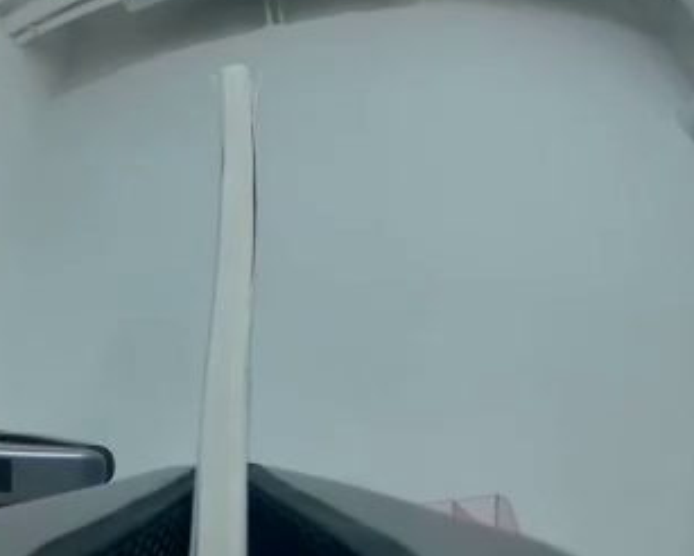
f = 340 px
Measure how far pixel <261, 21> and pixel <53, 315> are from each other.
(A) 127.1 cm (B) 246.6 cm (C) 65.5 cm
A

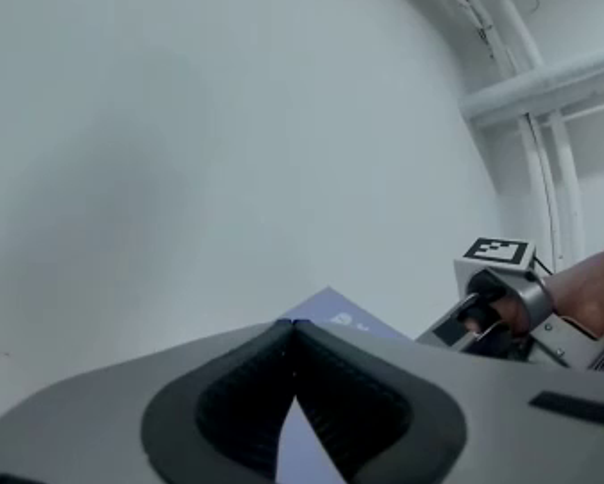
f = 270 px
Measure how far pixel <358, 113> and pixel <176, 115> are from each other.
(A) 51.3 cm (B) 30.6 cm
A

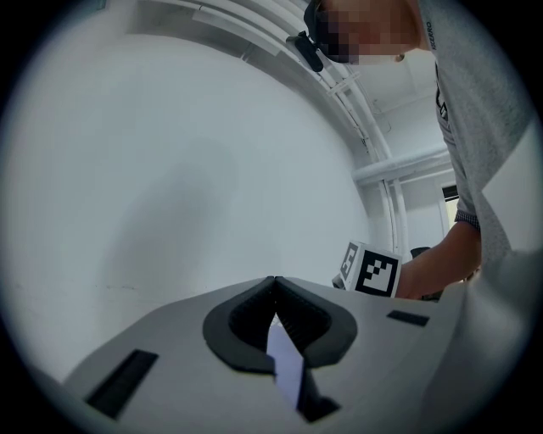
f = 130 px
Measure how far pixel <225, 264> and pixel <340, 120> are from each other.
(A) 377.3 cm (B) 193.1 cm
B

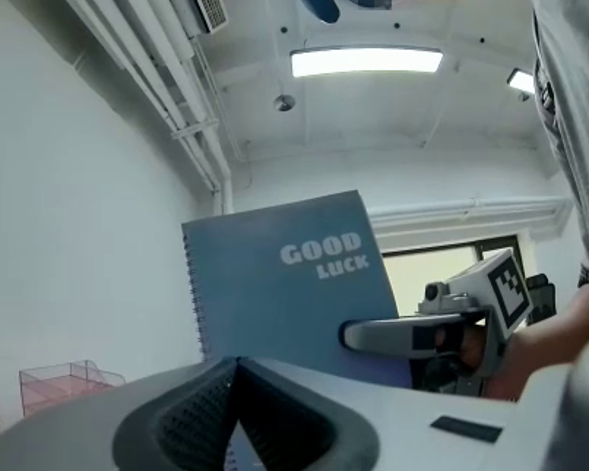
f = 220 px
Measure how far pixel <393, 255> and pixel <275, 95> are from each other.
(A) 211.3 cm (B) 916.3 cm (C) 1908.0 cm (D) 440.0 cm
A

